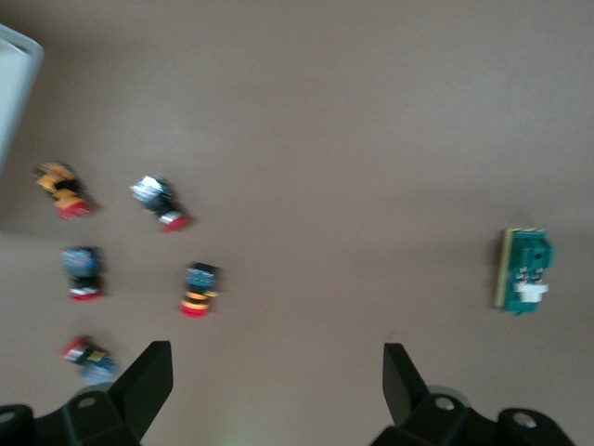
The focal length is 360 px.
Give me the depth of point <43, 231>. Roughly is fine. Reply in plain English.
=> I'd estimate 54 centimeters.
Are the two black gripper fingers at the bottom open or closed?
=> The gripper fingers are open, with a wide gap between them.
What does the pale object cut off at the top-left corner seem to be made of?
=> It seems to be made of plastic.
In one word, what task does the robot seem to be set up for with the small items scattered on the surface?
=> Picking
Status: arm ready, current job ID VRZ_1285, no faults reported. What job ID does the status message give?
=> The job ID is VRZ_1285.
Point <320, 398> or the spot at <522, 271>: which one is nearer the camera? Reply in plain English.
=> The spot at <522, 271> is closest.
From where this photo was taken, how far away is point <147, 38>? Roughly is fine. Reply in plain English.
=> I'd estimate 48 centimeters.
